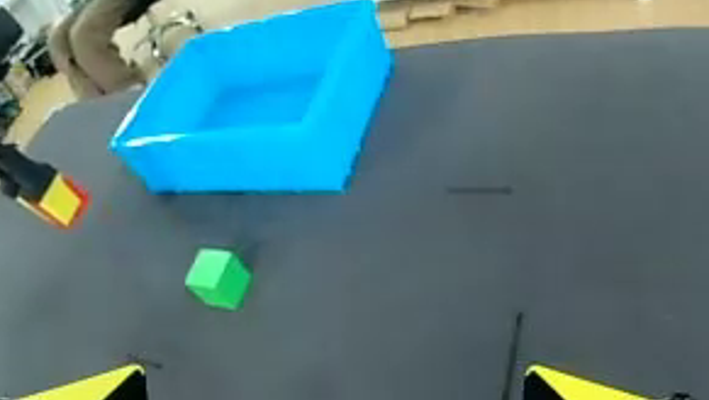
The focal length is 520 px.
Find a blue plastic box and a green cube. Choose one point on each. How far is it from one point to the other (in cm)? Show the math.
Blue plastic box: at (259, 106), depth ≈ 51.7 cm
Green cube: at (220, 281), depth ≈ 34.5 cm
Difference across the image ≈ 15.1 cm
Depth difference = 51.7 − 34.5 = 17.2 cm
Total distance = √(difference across the image² + depth difference²) = √(15.1² + 17.2²) = 22.9 cm
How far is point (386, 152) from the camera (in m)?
0.404
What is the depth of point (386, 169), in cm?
39.1
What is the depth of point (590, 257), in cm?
27.9
